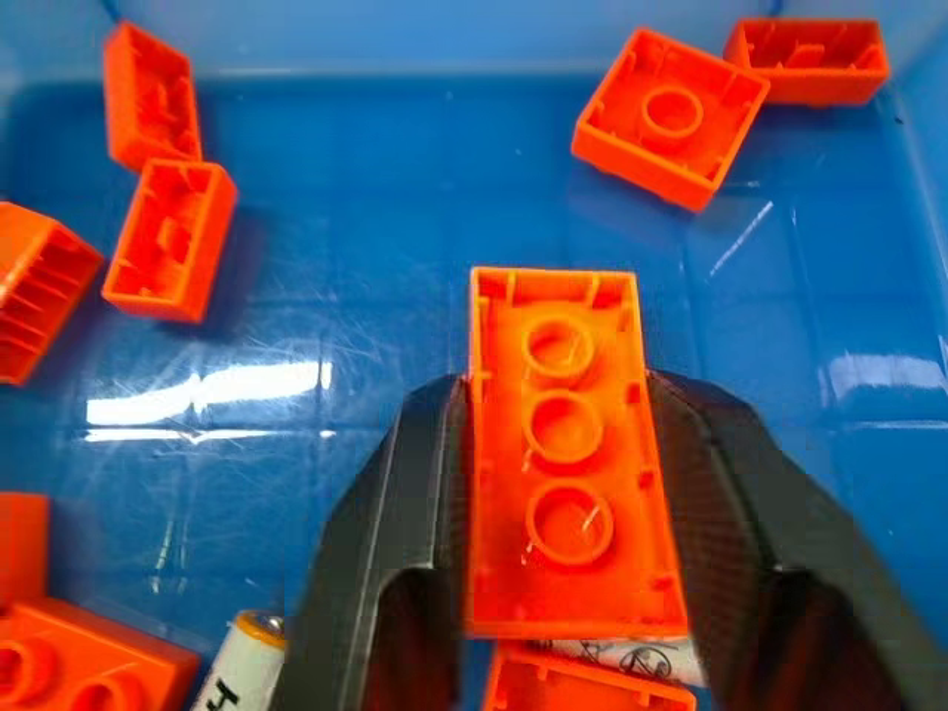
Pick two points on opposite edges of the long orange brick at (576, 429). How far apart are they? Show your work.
True span: about 6.8 cm
Opposite edges: (576, 271), (576, 637)
Apparent span = 637 - 271 = 366 px
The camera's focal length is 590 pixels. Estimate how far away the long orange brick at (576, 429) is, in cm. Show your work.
Depth = focal length * true span / apparent span = 590 * 6.8 / 366 = 11.0 cm
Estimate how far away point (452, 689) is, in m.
0.07
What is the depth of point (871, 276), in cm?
13.7
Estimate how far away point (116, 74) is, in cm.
13.2
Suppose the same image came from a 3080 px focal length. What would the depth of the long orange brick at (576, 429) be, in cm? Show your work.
Depth = focal length * true span / apparent span = 3080 * 6.8 / 366 = 57.2 cm
